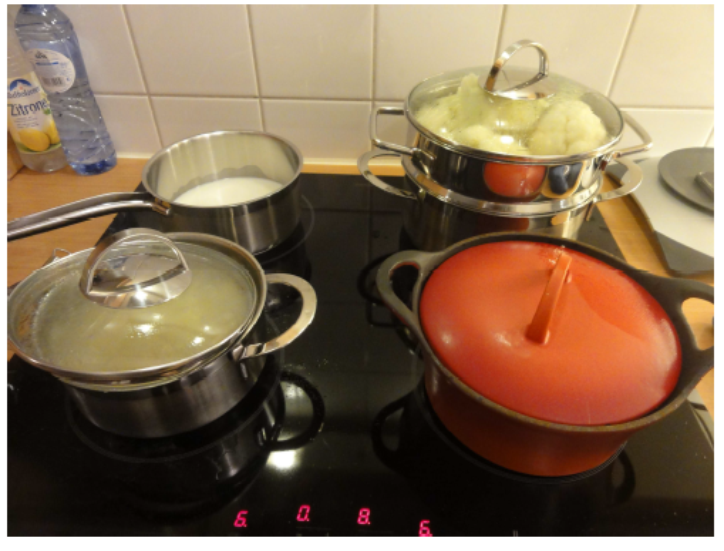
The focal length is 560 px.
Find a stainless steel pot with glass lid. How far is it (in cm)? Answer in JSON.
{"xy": [150, 329], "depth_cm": 47.8}
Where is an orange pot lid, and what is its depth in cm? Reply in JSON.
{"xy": [551, 332], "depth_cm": 44.1}
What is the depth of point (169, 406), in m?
0.49
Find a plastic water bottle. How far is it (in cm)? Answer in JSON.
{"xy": [66, 87], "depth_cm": 75.0}
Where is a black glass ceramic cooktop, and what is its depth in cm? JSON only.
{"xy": [337, 432], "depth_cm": 52.9}
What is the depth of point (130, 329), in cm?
47.7
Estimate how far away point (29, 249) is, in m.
0.72
